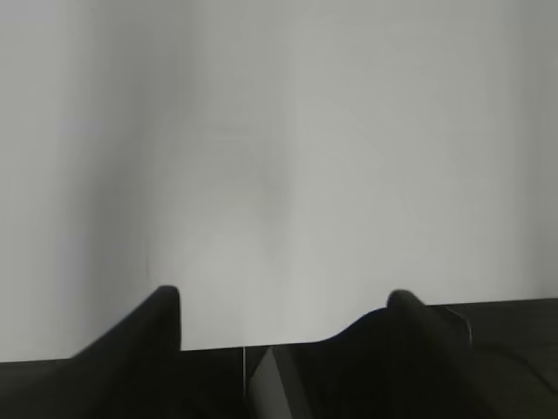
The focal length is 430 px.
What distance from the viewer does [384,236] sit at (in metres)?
0.393

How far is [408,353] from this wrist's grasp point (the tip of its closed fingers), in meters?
0.034

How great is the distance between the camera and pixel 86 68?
37.5 cm

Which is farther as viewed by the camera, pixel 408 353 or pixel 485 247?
pixel 485 247

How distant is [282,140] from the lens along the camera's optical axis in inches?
15.25

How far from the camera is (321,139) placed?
1.279 ft

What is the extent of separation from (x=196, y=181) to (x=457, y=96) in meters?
0.251

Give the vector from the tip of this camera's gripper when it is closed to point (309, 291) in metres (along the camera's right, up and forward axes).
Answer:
(0.026, -0.056, 0.267)

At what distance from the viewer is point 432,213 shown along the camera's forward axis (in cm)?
39.6

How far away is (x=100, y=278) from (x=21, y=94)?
0.172 m

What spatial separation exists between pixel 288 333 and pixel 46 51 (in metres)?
0.323

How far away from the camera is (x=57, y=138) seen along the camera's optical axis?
1.223 ft

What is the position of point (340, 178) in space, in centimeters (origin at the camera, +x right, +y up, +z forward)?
(5.6, 1.5, 39.1)

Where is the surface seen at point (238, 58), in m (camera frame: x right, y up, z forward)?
(-0.036, 0.123, 0.385)

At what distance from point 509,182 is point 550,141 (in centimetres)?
5.5

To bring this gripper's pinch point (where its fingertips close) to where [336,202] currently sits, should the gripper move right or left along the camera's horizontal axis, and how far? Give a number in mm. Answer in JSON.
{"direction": "right", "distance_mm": 50}

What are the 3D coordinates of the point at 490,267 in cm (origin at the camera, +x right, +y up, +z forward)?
(19.6, -6.7, 40.0)

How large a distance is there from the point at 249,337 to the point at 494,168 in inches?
10.74

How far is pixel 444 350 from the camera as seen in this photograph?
3.43 inches

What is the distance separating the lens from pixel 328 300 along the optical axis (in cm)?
38.8

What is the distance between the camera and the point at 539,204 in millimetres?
404

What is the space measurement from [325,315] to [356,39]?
25.2cm

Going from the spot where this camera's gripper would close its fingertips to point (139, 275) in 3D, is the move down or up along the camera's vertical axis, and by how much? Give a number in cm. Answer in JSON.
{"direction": "down", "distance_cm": 3.8}

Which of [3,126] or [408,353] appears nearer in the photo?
[408,353]
